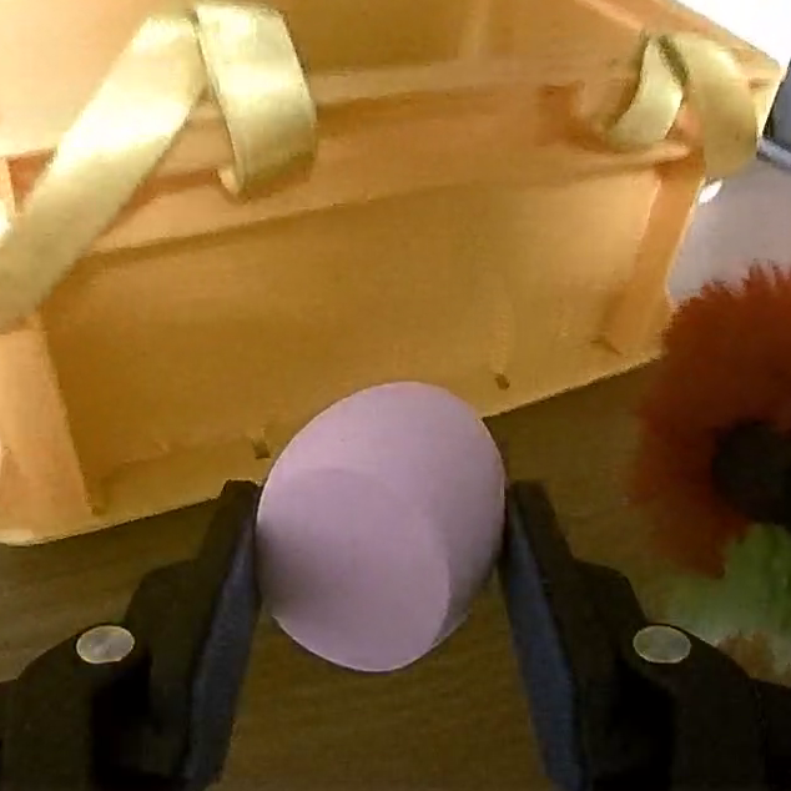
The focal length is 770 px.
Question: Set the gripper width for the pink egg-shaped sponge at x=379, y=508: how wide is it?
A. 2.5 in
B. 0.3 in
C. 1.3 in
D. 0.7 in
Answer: C

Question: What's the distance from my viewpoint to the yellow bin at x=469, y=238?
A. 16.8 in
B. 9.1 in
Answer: B

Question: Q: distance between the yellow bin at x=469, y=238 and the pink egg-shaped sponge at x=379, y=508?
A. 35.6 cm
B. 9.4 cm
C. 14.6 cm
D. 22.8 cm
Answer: C

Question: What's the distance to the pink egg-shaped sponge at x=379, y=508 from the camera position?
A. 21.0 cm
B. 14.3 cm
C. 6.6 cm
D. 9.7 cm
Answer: D

